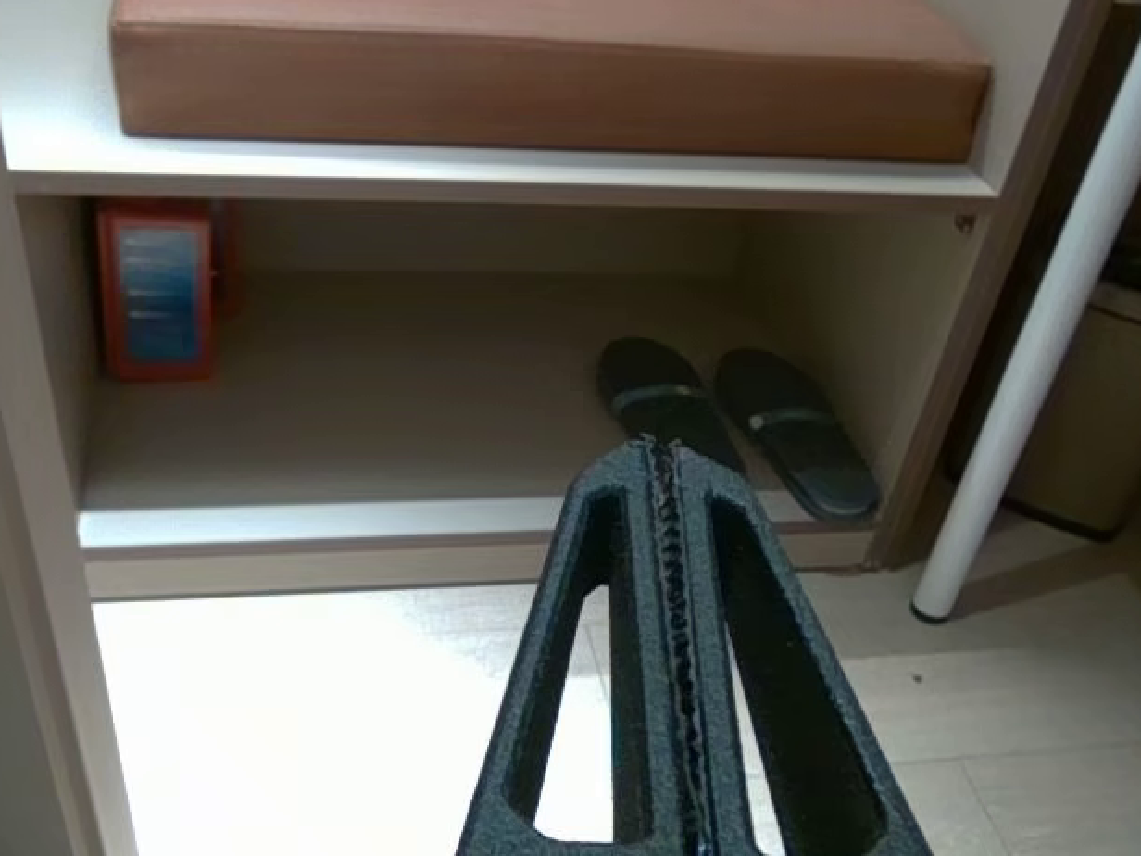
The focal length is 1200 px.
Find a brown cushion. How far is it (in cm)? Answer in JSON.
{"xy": [351, 10], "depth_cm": 88.2}
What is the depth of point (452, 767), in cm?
100.9
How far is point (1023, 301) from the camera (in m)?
1.186
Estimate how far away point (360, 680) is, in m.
1.061
